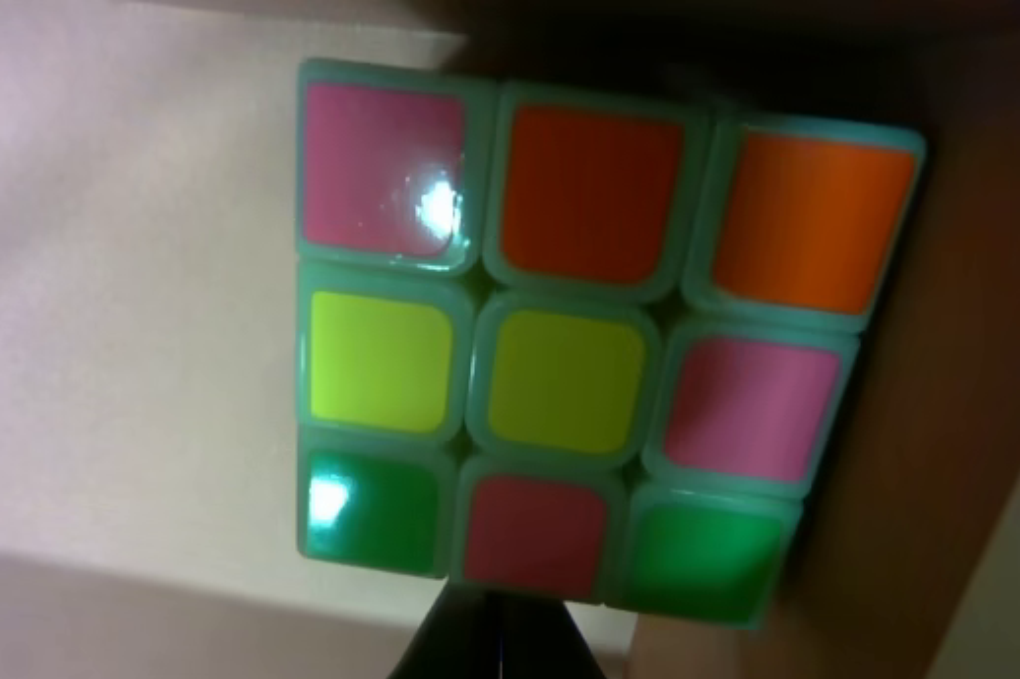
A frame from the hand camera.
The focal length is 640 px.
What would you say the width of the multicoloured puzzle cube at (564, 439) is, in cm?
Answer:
Best guess: 5.4cm.
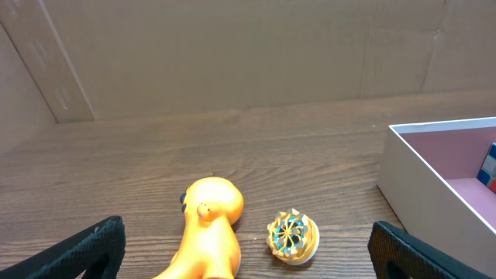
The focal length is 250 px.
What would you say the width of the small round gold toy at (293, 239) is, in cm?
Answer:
Best guess: 5.0cm.
